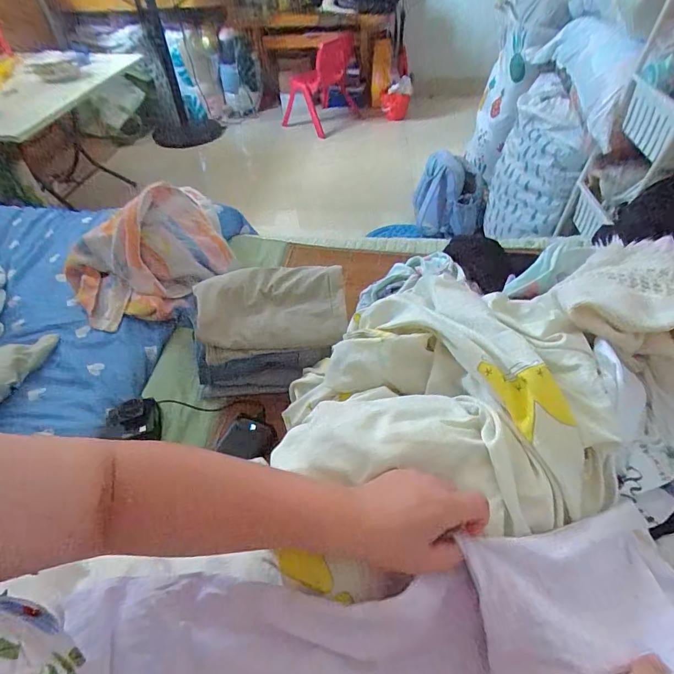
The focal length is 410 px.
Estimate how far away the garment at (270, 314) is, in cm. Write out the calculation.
Opposite edges: (195, 323), (346, 302)
Real size ≈ 26.0 cm
Apparent size = √((346 - 195)² + (323 - 302)²) = 152 px
Distance from the camera = focal length · real size / apparent size = 410 · 26.0 / 152 = 70.1 cm
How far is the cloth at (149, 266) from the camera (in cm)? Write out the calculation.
Opposite edges: (81, 306), (212, 205)
Real size ≈ 35.1 cm
Apparent size = √((212 - 81)² + (306 - 205)²) = 165 px
Distance from the camera = focal length · real size / apparent size = 410 · 35.1 / 165 = 87.2 cm
